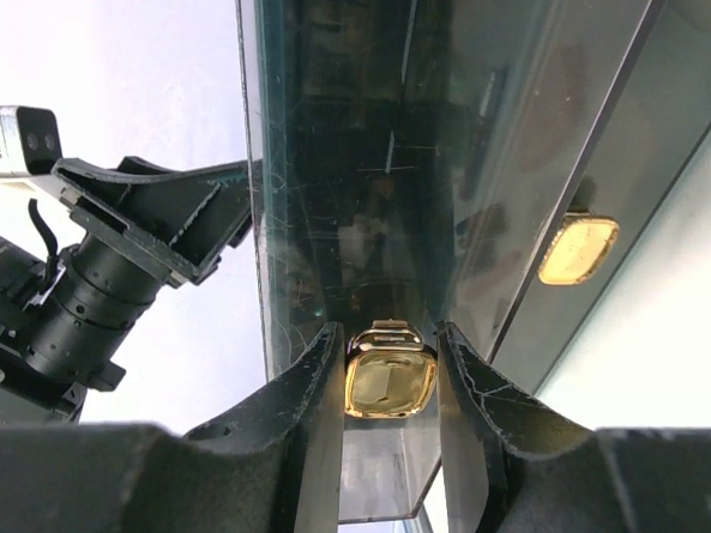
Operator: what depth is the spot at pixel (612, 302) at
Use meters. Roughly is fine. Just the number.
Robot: 0.25
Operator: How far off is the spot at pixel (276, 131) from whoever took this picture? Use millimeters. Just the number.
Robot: 105
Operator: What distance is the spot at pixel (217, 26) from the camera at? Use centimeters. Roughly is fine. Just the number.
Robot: 63
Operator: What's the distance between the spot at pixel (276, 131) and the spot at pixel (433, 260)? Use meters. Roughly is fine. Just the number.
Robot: 0.05
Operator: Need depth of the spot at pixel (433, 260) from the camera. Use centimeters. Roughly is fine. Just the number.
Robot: 13
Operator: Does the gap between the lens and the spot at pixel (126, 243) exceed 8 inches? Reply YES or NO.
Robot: YES
